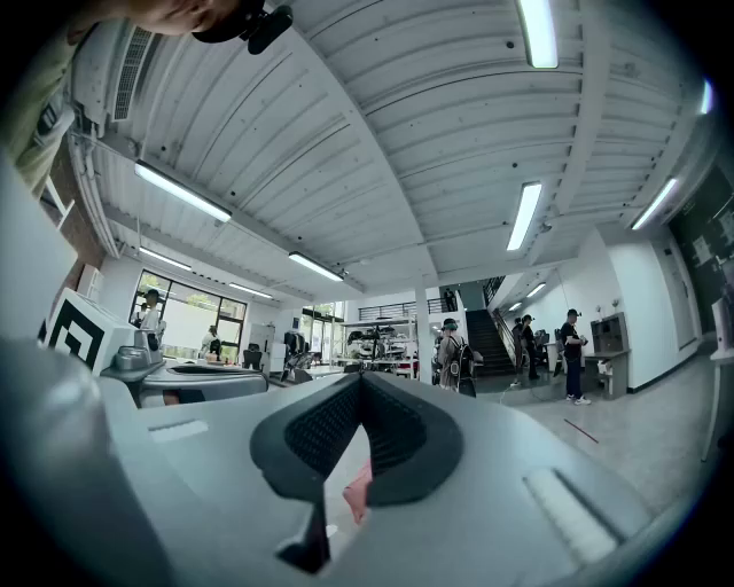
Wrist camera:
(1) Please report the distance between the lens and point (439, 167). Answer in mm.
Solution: 1437 mm
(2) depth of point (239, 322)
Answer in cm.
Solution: 460.1 cm
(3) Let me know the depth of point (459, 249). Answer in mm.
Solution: 2791 mm
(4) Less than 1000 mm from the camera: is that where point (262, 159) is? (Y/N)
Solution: N
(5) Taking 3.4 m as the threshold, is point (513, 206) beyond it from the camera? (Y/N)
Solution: N
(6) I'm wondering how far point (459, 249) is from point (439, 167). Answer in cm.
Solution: 171.9 cm
